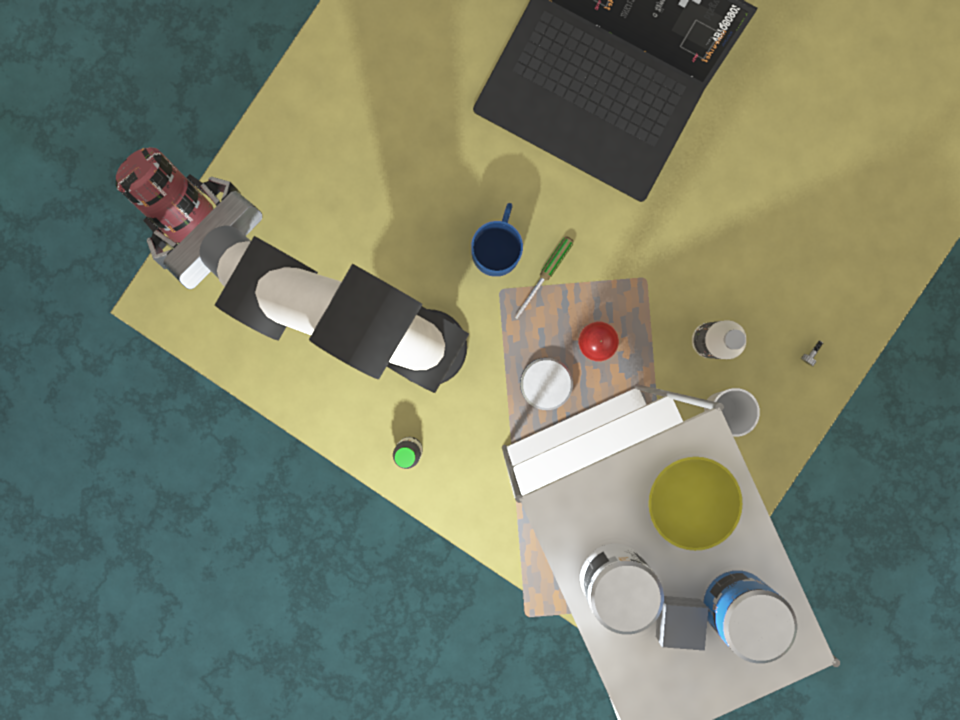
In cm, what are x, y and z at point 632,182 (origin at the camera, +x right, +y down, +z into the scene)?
(24.9, -29.0, 188.3)

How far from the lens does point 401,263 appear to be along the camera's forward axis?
189.4 centimetres

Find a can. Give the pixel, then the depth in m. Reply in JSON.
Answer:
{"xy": [546, 383], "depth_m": 1.862}

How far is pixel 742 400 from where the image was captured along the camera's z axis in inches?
72.54

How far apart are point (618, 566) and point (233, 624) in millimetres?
1793

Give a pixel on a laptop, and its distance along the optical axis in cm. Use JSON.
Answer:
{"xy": [610, 80], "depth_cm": 188.0}

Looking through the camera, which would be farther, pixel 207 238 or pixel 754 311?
pixel 754 311

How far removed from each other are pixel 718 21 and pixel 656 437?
797 mm

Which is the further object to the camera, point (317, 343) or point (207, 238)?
point (207, 238)

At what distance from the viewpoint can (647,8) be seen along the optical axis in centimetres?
179.2

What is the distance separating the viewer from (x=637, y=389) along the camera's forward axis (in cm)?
187.0

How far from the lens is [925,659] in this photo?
2.740 meters

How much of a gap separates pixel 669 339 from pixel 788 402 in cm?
22.3

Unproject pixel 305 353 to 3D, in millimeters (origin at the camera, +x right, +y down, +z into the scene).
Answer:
(-287, -11, 1895)

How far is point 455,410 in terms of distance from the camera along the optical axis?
74.71 inches

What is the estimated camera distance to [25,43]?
8.905 ft

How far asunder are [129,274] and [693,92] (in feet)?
4.808

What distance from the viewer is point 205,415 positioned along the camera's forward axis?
2.726 metres
